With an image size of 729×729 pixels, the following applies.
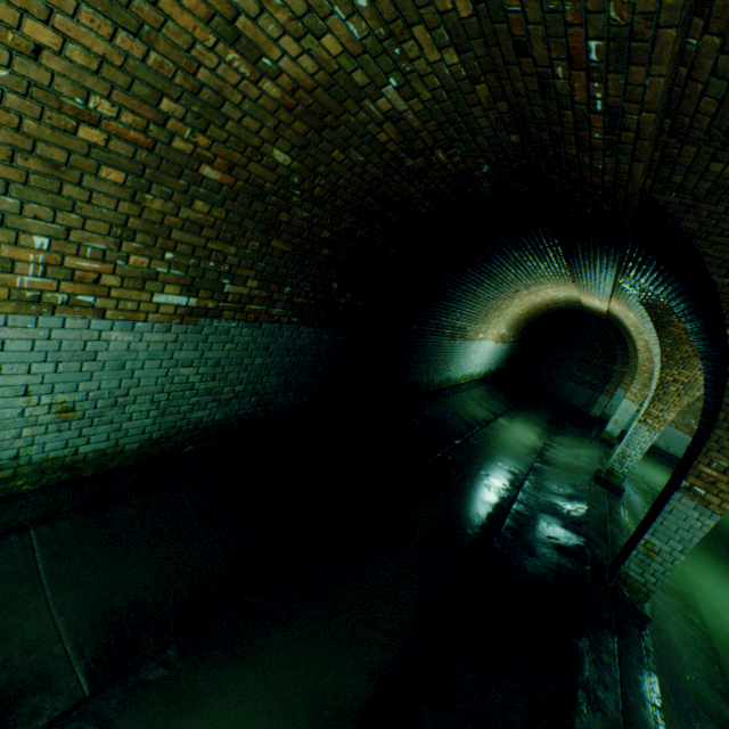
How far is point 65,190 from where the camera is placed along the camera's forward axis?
2240mm

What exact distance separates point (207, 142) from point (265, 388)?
114 inches

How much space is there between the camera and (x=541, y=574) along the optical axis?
17.6 feet

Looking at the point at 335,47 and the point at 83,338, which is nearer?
the point at 335,47

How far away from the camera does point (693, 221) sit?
10.3ft

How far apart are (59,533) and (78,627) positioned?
761 millimetres

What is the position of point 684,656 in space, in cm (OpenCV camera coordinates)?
(437, 400, 498)

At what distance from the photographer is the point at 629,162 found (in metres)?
2.57

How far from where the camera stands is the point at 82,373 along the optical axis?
290 cm

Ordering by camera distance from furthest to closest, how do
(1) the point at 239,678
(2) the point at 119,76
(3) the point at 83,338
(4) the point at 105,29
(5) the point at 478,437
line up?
(5) the point at 478,437 > (1) the point at 239,678 > (3) the point at 83,338 > (2) the point at 119,76 > (4) the point at 105,29

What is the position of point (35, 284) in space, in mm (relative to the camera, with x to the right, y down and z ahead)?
(-2162, -528, 2398)

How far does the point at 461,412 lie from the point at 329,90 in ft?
32.7

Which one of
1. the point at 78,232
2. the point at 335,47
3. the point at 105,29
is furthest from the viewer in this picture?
the point at 78,232

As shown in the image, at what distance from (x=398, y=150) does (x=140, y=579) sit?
14.6 ft

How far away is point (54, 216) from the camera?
228cm

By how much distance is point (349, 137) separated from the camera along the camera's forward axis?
2939mm

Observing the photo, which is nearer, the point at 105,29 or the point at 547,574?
the point at 105,29

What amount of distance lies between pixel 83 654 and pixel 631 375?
19.7 meters

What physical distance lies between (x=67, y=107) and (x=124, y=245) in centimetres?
88

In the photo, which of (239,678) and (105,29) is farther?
(239,678)

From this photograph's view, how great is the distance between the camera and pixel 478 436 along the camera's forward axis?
34.4 ft

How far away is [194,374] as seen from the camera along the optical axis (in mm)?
3750

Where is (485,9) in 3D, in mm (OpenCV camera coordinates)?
(628, -1836, 1886)
